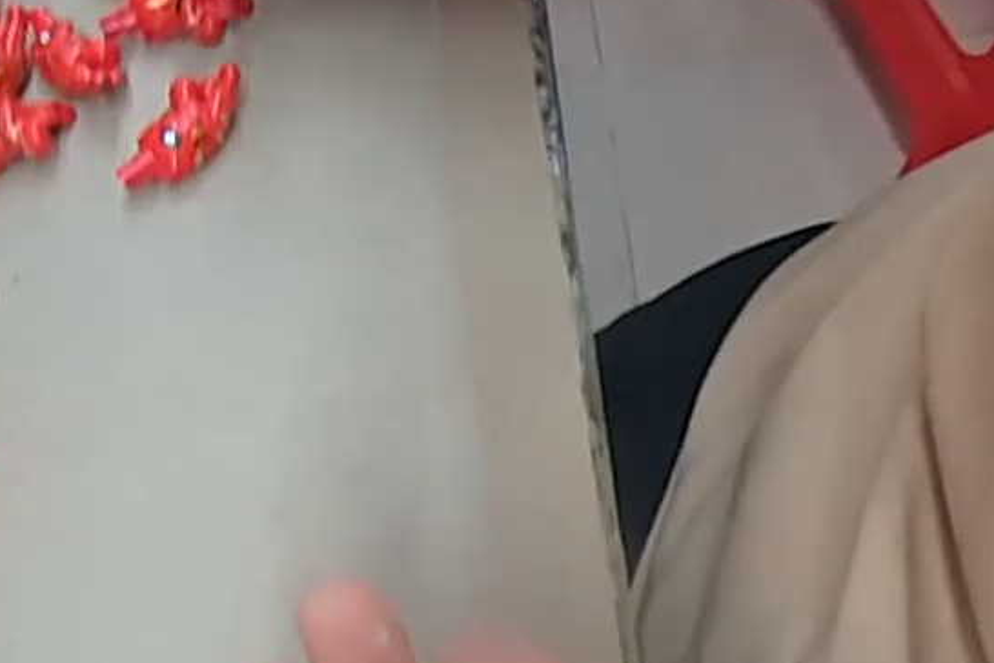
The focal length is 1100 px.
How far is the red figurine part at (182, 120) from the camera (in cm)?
30.2
